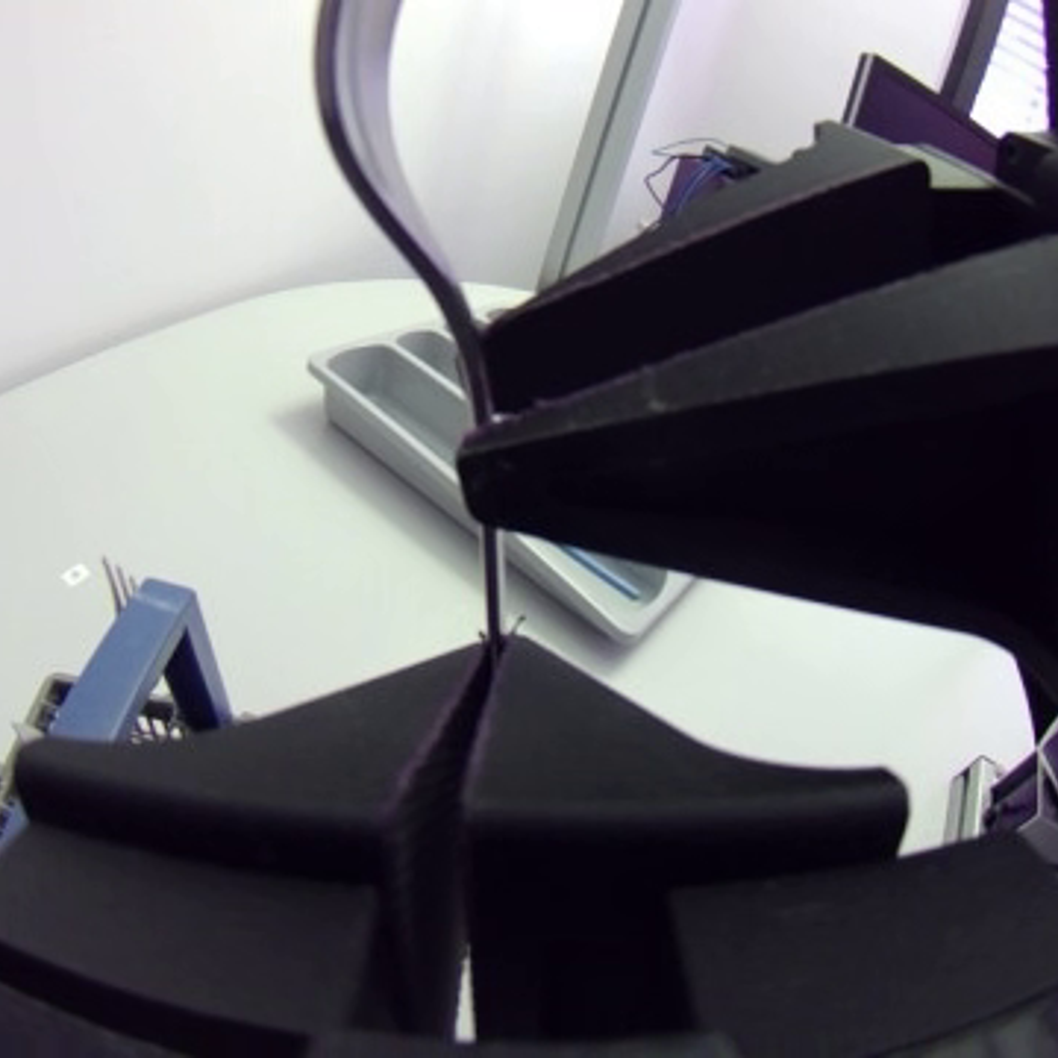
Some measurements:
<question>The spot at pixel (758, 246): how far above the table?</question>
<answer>Its height is 33.5 cm.</answer>
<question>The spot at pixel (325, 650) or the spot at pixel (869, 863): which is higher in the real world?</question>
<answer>The spot at pixel (869, 863) is higher.</answer>
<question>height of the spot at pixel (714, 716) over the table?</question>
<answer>It's 0.0 cm up.</answer>
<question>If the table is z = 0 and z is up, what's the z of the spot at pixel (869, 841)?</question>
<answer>It's 31.9 cm up.</answer>
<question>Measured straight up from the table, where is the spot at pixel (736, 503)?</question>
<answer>It's 31.7 cm up.</answer>
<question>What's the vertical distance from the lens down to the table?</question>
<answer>It's 35.4 cm up.</answer>
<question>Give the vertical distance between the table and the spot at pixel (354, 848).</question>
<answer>It's 31.1 cm up.</answer>
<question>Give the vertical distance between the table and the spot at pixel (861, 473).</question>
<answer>It's 32.5 cm up.</answer>
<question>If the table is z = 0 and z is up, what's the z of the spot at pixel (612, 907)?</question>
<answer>It's 31.0 cm up.</answer>
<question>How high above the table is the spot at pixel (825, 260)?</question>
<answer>Its height is 33.6 cm.</answer>
